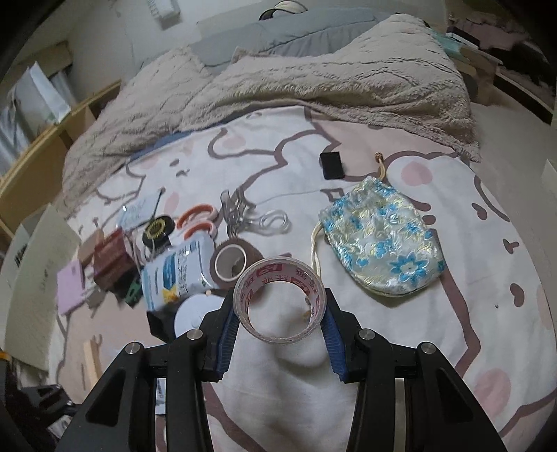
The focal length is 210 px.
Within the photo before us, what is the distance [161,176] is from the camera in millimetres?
348

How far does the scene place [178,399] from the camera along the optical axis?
1.79 inches

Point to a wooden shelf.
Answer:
[42, 143]

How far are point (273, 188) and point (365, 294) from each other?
15.3 cm

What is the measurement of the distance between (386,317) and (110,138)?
0.758 metres

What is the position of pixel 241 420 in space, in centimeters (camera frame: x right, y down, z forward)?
(-2.8, 13.0, 11.2)

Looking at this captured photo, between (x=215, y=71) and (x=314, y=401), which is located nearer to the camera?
(x=314, y=401)

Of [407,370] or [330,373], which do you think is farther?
[330,373]

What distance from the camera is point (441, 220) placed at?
0.534 ft

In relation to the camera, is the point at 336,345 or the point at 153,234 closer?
the point at 336,345

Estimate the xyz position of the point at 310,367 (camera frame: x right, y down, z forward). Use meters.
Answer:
(0.021, 0.087, 0.128)

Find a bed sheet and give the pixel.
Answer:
(400,382)

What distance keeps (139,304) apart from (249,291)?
0.166 m

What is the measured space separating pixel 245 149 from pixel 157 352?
311 mm

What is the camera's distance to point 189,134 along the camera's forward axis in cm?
42.1

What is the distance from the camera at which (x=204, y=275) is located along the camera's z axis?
0.577 feet

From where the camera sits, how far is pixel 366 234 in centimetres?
16.9

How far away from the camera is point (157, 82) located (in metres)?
0.479

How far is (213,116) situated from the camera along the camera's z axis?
404 mm

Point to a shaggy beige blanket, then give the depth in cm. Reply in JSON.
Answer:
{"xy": [313, 90], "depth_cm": 29.6}
